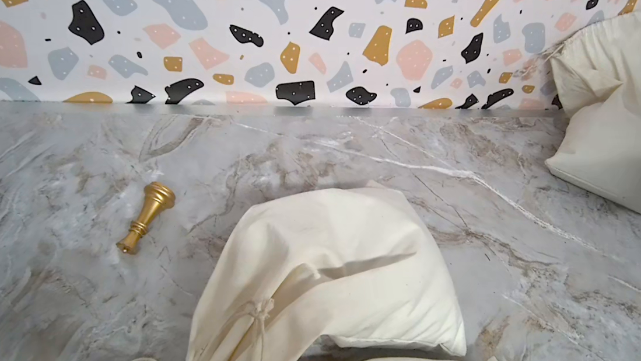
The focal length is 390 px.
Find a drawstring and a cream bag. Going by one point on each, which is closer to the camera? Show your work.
Drawstring: at (255, 309), depth ≈ 27.7 cm
Cream bag: at (620, 155), depth ≈ 51.4 cm
Depths: 27.7 < 51.4
Closer: drawstring
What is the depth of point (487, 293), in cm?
42.4
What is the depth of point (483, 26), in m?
0.555
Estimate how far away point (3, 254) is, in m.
0.335
